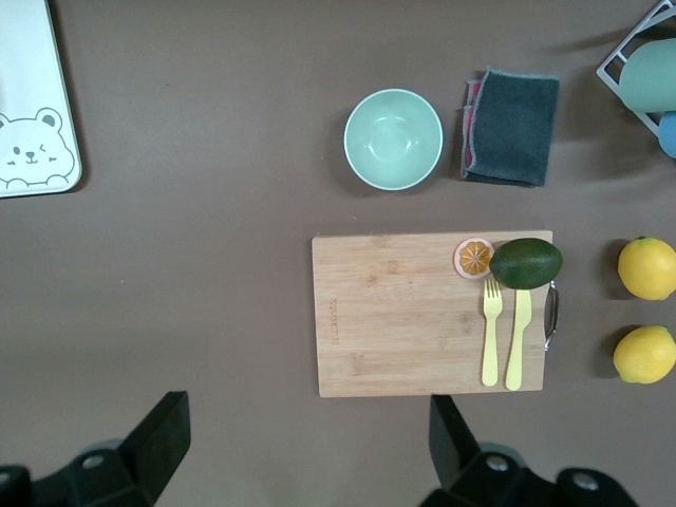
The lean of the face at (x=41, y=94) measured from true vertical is 89 deg.
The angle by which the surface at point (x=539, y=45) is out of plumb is 90 deg.
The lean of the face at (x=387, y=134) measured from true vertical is 86 deg.
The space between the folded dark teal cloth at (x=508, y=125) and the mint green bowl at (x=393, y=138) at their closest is 3.5 centimetres.
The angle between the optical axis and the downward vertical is 10 deg.
